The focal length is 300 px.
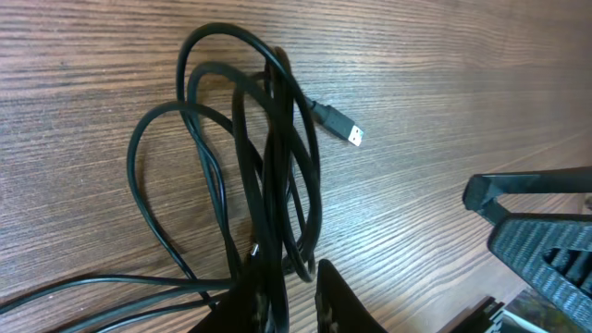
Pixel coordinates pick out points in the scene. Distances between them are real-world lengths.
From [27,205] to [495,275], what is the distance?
547mm

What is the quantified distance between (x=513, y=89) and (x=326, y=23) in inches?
11.20

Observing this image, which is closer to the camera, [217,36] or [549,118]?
[217,36]

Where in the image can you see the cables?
[276, 176]

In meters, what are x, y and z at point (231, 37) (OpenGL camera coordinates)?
(-0.034, 0.068, -0.157)

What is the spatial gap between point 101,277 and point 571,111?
637 millimetres

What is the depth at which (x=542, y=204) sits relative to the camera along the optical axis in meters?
0.496

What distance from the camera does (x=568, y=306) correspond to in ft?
0.324

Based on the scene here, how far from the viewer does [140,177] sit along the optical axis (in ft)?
0.485

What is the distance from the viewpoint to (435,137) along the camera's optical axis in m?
0.279

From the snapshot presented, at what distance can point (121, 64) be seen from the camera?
5.24 inches

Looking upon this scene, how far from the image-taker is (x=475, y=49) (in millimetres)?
285

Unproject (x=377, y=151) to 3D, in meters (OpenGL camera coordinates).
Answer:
(0.065, 0.013, -0.239)

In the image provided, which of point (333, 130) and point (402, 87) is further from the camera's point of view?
point (402, 87)

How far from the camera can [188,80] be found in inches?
5.90

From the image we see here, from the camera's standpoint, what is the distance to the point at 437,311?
36.8cm

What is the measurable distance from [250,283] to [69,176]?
10.9cm

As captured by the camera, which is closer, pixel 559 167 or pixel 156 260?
pixel 156 260
